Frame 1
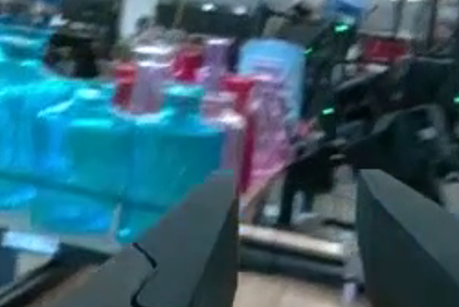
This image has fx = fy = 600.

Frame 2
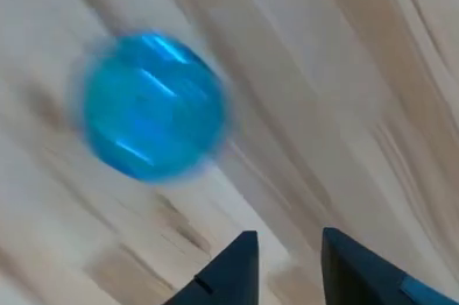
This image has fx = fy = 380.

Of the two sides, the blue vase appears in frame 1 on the left.
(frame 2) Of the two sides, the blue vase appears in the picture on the left.
